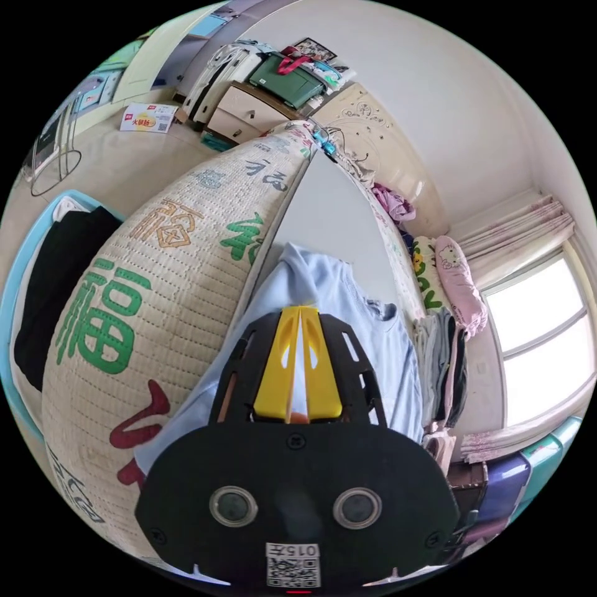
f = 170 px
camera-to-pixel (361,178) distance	1106 mm.
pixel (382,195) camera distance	1360 mm.
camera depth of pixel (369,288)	394 mm.
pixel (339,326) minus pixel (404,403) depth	-222 mm.
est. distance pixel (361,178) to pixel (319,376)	1517 mm.
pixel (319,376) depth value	75 mm.
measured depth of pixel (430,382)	480 mm.
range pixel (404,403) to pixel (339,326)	379 mm.
